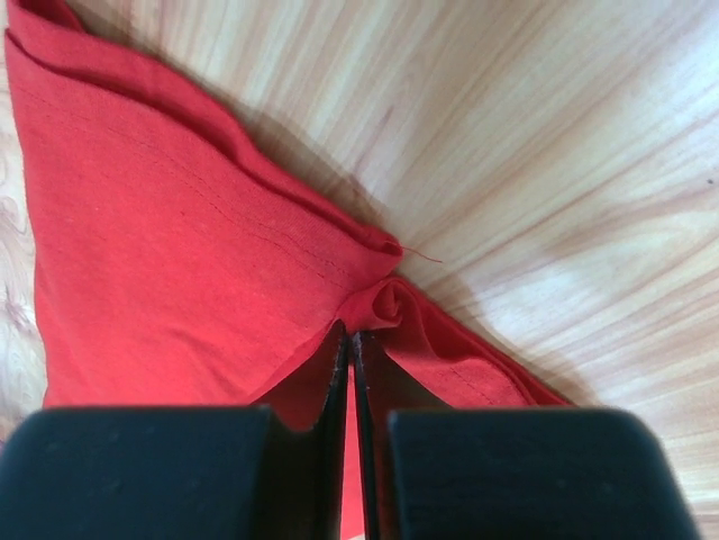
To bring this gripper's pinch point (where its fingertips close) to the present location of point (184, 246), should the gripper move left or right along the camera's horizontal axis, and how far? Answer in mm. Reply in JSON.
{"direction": "left", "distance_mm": 63}

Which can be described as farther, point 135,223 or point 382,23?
point 135,223

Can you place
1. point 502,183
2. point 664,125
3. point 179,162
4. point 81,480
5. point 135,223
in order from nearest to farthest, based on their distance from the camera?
point 81,480 < point 664,125 < point 502,183 < point 179,162 < point 135,223

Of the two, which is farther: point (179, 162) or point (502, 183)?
point (179, 162)

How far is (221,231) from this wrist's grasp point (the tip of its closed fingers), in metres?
0.06

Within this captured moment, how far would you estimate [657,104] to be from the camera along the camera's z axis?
83mm

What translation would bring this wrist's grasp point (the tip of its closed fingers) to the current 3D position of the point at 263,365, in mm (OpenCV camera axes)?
(-40, 24, 49)

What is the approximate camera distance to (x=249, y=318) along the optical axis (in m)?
0.18

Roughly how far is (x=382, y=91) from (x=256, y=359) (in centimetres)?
13.6

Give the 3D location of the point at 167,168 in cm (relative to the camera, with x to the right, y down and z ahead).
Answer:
(-6.0, -3.2, 14.0)

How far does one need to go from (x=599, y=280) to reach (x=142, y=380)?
24.9 centimetres

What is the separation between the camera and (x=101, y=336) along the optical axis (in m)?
0.24

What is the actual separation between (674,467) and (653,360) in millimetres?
54

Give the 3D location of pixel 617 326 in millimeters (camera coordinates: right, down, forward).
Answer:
(72, 16, 118)

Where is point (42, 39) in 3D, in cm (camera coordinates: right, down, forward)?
(-9.0, -6.6, 12.4)

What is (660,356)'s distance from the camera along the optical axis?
0.389ft

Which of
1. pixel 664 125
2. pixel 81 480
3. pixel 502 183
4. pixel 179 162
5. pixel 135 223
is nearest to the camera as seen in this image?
pixel 81 480

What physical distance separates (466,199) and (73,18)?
118mm

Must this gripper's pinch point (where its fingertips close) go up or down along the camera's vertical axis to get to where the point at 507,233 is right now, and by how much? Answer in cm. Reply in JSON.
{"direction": "up", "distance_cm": 2.9}

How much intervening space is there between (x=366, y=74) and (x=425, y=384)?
0.334ft

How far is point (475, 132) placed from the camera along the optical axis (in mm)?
99

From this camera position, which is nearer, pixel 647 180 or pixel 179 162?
pixel 647 180

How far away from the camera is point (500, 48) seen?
0.09m

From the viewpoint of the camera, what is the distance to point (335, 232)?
0.13 m

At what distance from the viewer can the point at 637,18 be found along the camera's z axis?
7.6 centimetres

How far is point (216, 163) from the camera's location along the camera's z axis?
0.13m
